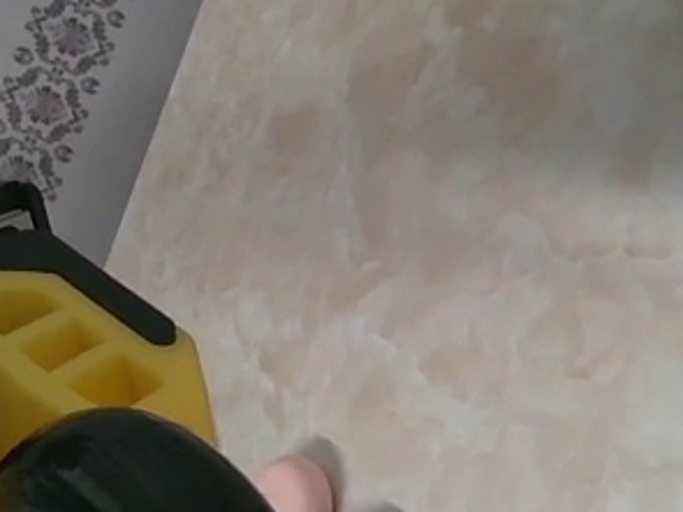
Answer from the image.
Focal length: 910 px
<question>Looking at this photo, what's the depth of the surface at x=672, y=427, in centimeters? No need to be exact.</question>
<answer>27</answer>
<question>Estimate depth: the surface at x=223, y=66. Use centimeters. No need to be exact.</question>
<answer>64</answer>
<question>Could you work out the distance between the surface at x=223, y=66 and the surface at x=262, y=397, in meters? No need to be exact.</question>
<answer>0.28</answer>
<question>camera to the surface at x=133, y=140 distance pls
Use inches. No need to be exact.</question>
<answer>31</answer>
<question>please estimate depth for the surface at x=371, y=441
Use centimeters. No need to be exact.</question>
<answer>38</answer>
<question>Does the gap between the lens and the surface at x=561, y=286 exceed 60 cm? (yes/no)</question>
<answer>no</answer>
